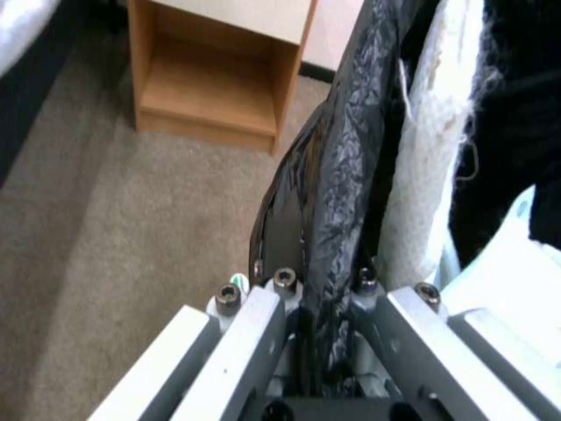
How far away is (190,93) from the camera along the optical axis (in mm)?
788

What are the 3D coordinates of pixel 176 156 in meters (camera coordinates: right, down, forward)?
(-0.269, -0.105, 0.755)

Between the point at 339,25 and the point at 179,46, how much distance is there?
22.60 inches

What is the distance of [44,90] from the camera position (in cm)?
47.0

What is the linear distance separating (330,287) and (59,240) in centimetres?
65.0

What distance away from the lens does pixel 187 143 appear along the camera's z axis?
788 mm

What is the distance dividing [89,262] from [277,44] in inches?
25.81

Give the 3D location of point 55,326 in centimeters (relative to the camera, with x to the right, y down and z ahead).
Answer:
(-38.5, 15.3, 49.0)

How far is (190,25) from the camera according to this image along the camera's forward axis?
2.903 feet

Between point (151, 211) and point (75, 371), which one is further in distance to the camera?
point (151, 211)

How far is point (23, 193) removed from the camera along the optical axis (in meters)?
0.580

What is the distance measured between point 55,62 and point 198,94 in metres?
0.348

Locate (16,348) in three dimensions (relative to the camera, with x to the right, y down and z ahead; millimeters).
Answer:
(-425, 169, 459)

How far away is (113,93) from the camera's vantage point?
31.08 inches

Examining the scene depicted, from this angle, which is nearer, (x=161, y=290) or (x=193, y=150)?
(x=161, y=290)

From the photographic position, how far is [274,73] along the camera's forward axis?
34.25 inches

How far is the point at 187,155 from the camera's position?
0.767 m

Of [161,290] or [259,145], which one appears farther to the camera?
[259,145]

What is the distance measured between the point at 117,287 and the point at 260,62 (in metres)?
0.687

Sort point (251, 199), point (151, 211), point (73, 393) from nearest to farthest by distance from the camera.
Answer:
point (73, 393) → point (151, 211) → point (251, 199)

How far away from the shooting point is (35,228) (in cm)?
55.4

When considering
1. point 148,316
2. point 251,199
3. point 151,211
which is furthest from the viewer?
point 251,199

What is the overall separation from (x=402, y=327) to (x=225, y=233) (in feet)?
2.094
